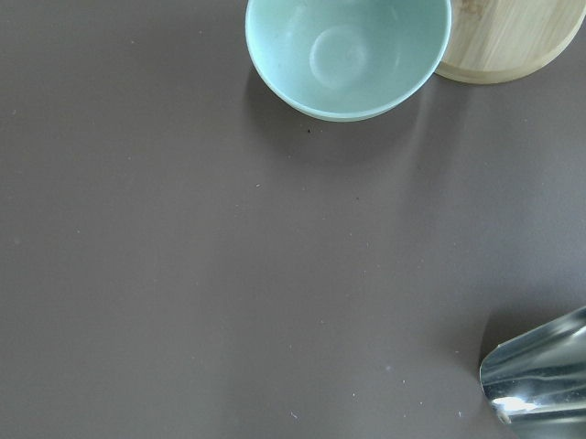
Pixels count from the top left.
> Depth estimate for the spot at pixel column 516, row 235, please.
30.8 cm.
> Estimate the camera's range to the spot at pixel column 393, row 389.
30.8 cm.
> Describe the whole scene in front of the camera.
A plain, dark greyish surface fills most of the view. An empty, rounded container sits at the top beside part of a round wooden item, and a shiny metal object is partly visible at the lower right.
> Let me know the depth of the spot at column 540, row 375.
28.4 cm.
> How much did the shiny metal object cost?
Can't tell from the photo
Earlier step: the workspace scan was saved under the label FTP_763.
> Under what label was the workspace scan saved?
The workspace scan was saved under the label FTP_763.
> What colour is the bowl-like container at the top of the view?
Pale mint green
